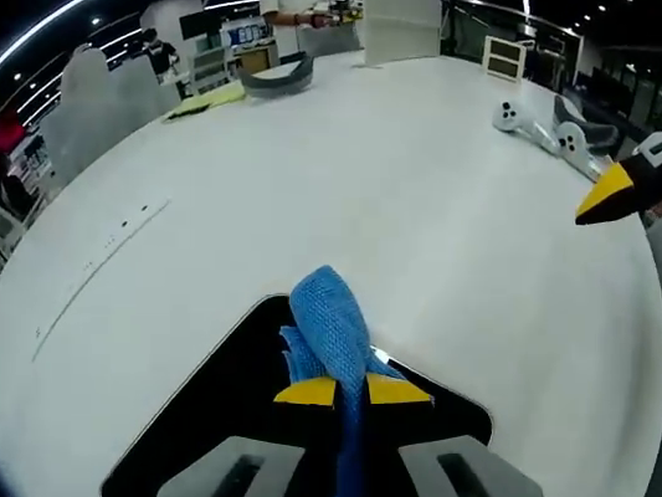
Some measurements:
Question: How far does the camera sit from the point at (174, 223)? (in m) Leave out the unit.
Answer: 0.234

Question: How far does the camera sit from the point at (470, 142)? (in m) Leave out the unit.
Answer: 0.296

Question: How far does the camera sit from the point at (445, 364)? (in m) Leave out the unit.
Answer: 0.126

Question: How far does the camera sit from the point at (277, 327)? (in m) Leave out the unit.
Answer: 0.147

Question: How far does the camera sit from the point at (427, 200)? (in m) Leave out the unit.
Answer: 0.219

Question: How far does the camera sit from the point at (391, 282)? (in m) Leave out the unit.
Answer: 0.166

